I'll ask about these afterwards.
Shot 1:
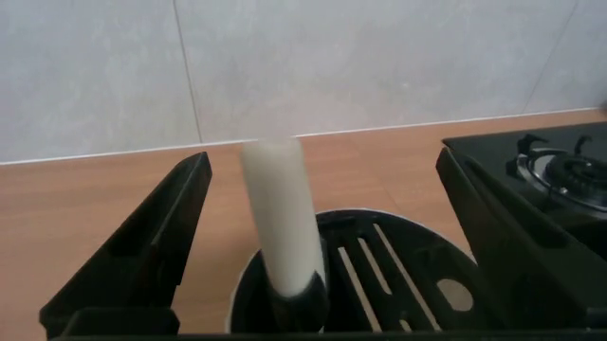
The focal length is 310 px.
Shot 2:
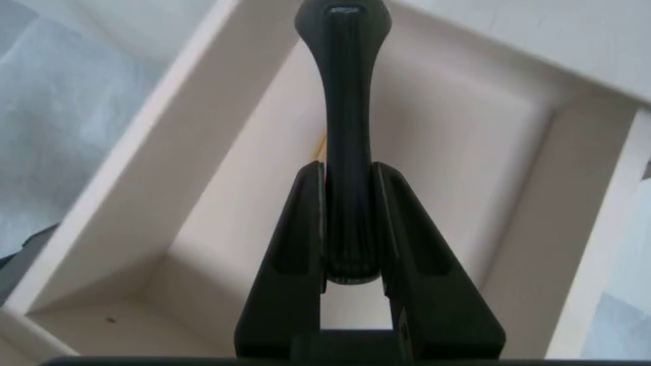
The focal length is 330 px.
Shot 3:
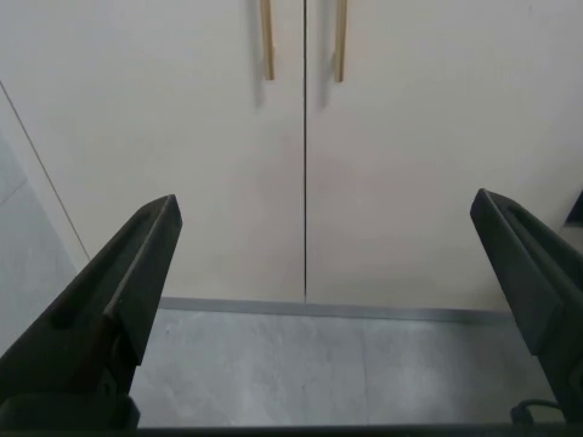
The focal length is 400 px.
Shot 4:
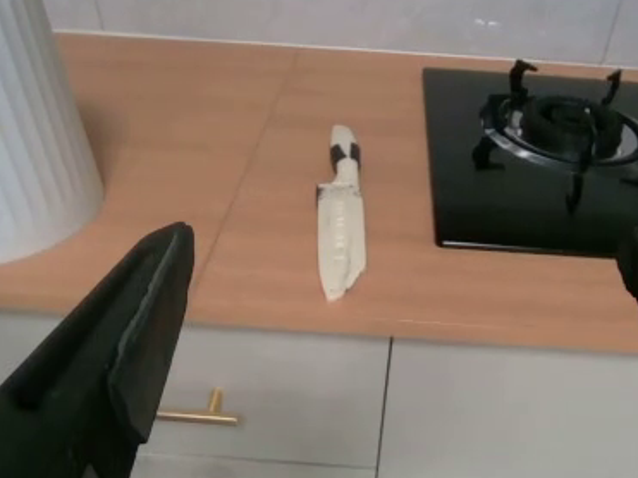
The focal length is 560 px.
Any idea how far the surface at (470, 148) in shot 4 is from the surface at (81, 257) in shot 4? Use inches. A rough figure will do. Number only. 16
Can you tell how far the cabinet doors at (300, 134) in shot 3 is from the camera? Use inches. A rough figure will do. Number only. 22
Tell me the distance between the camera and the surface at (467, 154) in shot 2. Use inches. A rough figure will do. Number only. 16
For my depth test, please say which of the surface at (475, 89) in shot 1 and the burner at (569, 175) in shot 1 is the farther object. surface at (475, 89) in shot 1
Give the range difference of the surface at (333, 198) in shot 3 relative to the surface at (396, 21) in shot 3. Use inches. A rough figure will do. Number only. 7
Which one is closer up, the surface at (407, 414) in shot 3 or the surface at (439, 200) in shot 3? surface at (439, 200) in shot 3
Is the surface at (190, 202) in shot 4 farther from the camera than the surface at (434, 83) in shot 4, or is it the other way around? surface at (434, 83) in shot 4
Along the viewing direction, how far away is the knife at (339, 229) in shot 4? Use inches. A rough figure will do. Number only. 19
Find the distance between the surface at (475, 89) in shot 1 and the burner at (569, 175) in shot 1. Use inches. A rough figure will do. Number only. 11
